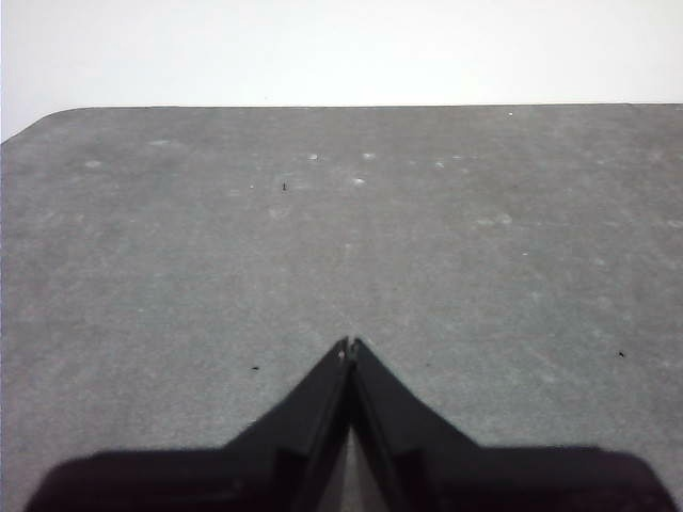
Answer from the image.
Work out whether the spot at pixel (217, 223) or the spot at pixel (134, 152) is the more distant one. The spot at pixel (134, 152)
If I'm looking through this camera, how far away is the spot at pixel (466, 104)? Report lengths in inches. Round it. 29 inches
whats closer to the camera the spot at pixel (62, 219) or the spot at pixel (45, 302) The spot at pixel (45, 302)
